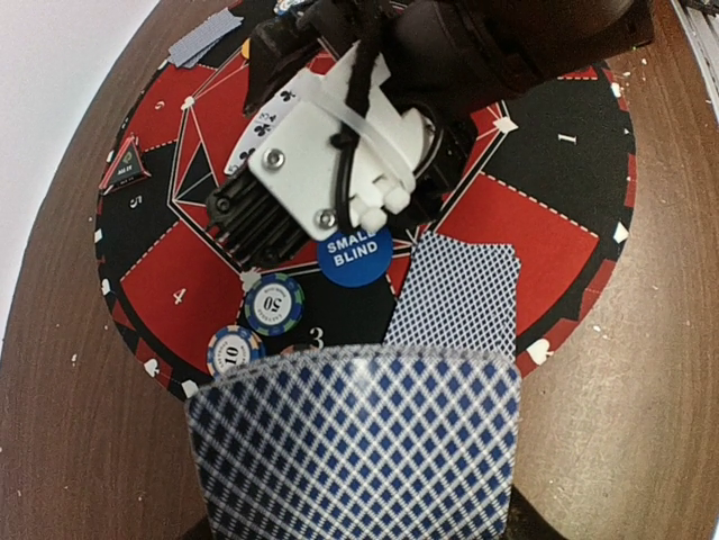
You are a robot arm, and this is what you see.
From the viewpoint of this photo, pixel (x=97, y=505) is 22.9 cm away.
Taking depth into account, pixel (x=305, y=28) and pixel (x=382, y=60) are 3.6 cm apart.
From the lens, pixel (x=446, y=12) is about 10.5 cm away.
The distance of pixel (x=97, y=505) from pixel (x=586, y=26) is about 42.4 cm.
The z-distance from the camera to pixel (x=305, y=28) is 13.0 cm.
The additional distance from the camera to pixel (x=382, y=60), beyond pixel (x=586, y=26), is 5.4 cm.
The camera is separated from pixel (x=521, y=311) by 20.6 cm.
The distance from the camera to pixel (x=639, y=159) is 21.4 cm.
